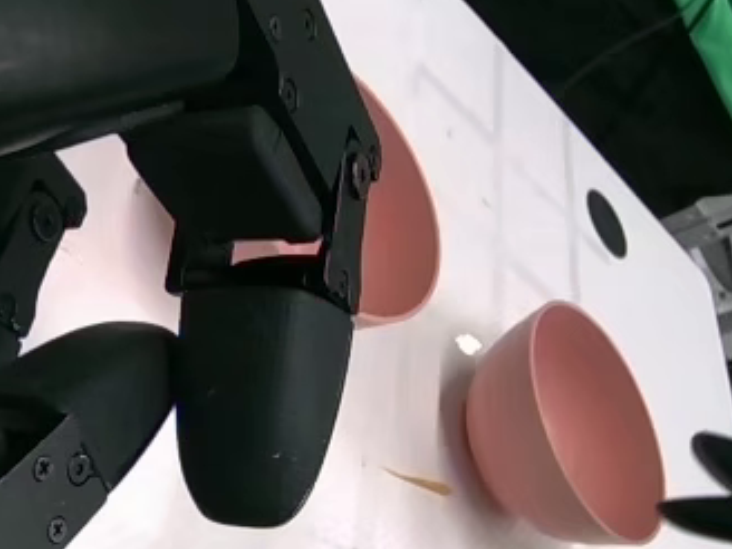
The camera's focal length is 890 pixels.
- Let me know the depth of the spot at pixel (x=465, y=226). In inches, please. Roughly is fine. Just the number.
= 21
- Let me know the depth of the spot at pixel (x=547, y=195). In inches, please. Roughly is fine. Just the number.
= 26
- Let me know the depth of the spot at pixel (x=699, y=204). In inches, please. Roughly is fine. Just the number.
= 46
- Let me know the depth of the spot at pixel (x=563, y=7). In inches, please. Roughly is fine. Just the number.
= 37
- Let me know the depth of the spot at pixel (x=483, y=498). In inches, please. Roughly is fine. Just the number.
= 17
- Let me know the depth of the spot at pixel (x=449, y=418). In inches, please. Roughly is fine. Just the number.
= 17
